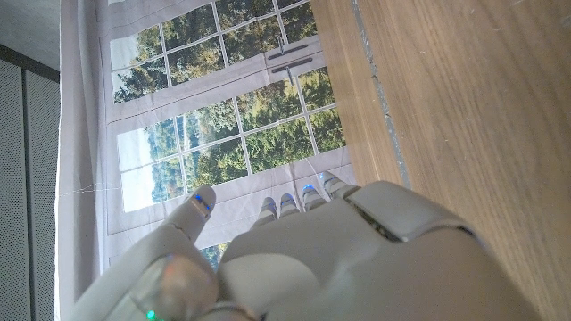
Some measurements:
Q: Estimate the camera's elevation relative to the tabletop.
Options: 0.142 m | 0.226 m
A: 0.142 m
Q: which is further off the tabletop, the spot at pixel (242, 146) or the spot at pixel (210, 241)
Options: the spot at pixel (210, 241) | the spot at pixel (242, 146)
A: the spot at pixel (210, 241)
